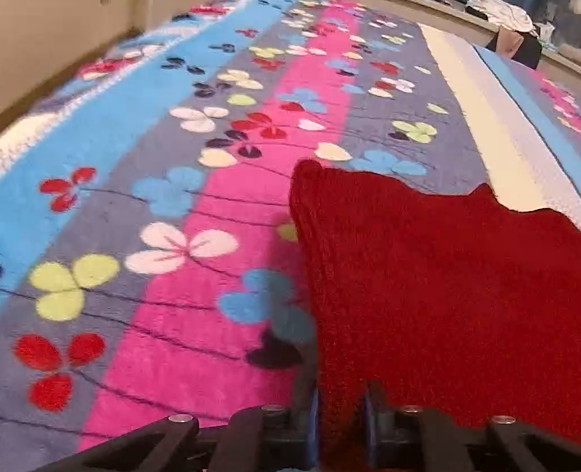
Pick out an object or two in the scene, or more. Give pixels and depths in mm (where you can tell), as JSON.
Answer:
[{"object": "flowered bedspread", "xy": [137, 224], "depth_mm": 327}, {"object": "dark red knitted garment", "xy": [497, 316]}]

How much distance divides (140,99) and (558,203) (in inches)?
23.06

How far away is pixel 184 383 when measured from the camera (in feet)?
0.762

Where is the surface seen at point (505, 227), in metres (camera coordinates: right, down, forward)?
(0.201, -0.012, 0.364)

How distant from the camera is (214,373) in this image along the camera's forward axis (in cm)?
24.1

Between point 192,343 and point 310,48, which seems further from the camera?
point 310,48

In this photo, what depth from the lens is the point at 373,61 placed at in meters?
0.802

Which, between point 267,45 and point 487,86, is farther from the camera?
point 487,86

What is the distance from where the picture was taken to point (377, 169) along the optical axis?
46.5cm

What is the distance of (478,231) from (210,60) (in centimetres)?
49.4

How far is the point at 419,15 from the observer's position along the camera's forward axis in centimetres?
171.7

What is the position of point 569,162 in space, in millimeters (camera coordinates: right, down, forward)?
(524, -157, 674)

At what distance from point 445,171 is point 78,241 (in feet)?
1.365

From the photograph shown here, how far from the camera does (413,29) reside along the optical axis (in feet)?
3.938

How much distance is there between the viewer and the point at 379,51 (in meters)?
0.879

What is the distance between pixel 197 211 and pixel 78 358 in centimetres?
16.3

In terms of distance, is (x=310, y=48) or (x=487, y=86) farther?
(x=487, y=86)

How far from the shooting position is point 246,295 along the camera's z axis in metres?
0.292
